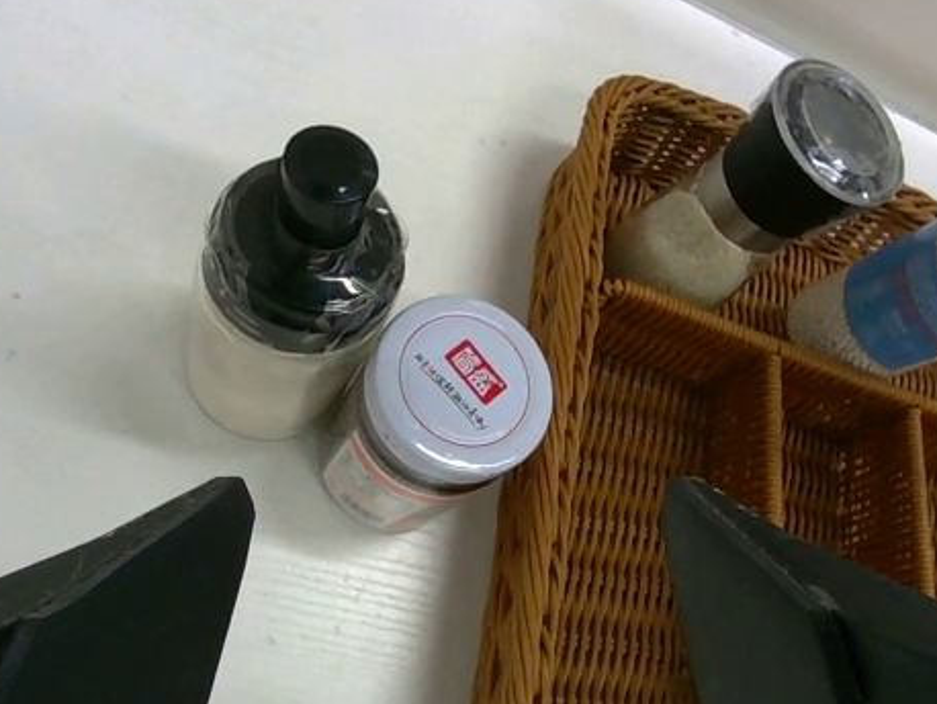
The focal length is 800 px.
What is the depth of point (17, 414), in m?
0.29
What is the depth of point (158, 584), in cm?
11.0
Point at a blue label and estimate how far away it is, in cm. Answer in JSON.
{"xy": [905, 316], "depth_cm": 33.5}
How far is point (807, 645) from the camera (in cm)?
8.4
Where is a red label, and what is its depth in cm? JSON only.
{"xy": [467, 361], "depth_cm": 25.6}
